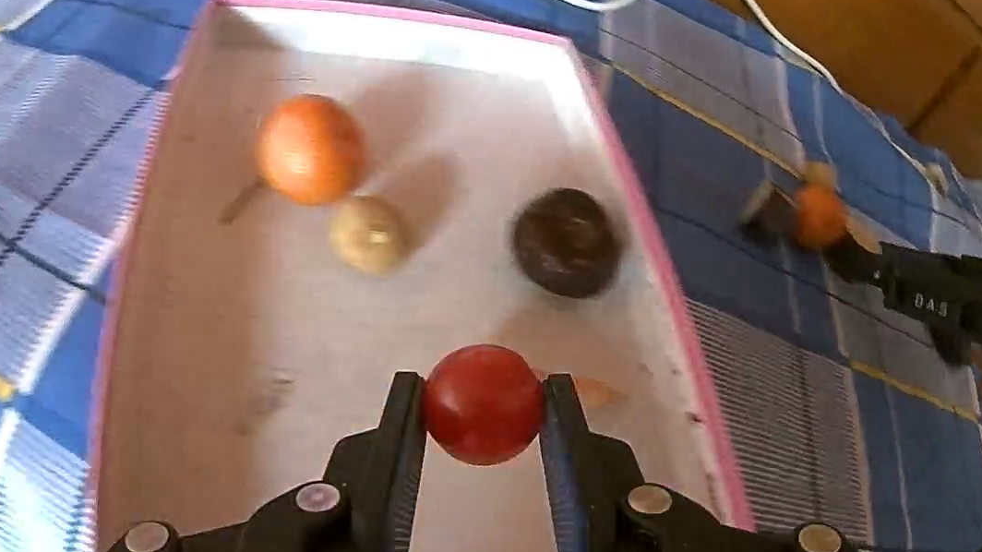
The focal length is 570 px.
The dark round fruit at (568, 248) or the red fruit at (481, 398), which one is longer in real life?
The dark round fruit

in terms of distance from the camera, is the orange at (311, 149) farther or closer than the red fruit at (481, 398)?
Farther

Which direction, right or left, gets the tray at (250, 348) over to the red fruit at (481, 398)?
Right

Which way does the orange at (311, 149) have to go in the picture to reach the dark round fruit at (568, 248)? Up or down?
Down

